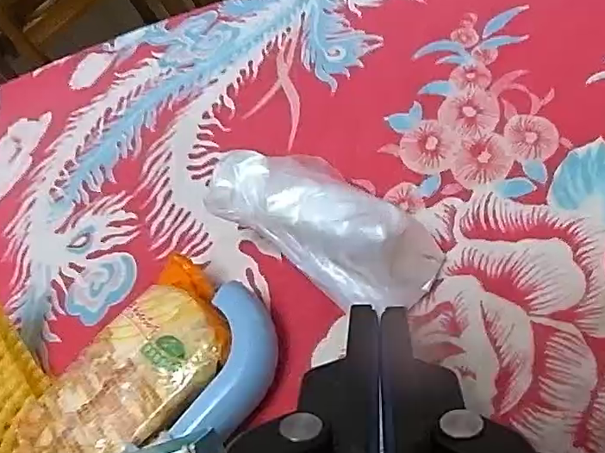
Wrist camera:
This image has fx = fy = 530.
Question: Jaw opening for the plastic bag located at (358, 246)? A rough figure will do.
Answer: 3 centimeters

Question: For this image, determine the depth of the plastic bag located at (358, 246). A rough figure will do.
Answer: 15 centimeters

